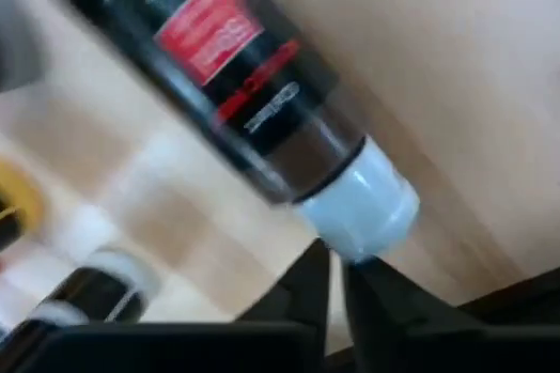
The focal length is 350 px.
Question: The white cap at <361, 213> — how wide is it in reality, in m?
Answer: 0.025 m

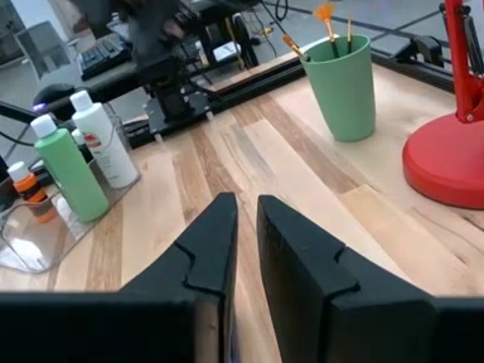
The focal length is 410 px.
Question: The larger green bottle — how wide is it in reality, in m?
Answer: 0.048 m

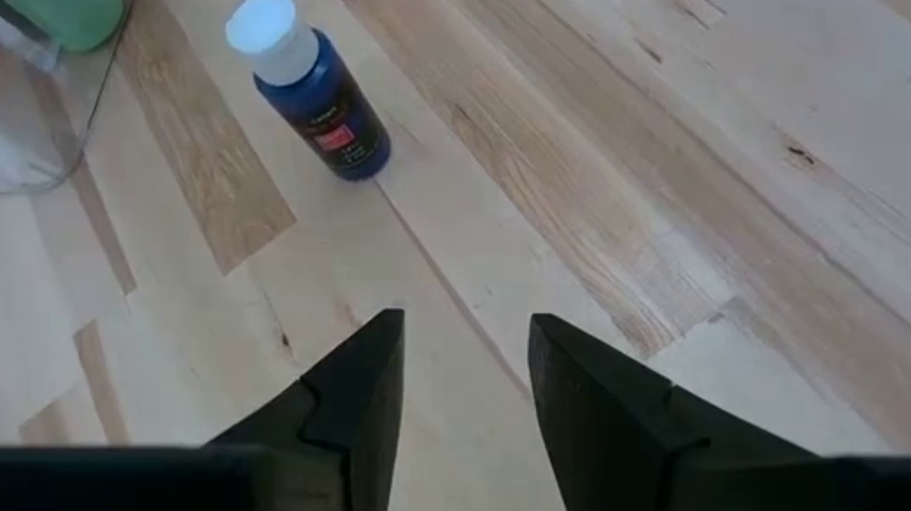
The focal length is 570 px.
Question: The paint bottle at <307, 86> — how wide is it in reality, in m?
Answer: 0.032 m

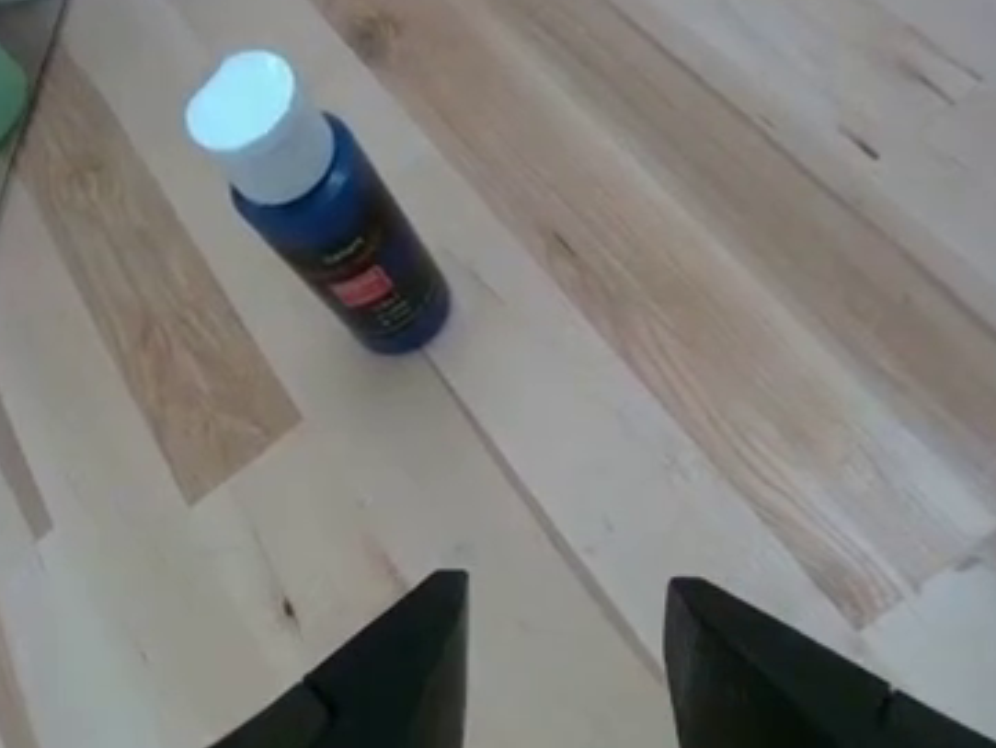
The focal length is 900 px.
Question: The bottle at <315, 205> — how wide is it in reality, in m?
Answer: 0.031 m

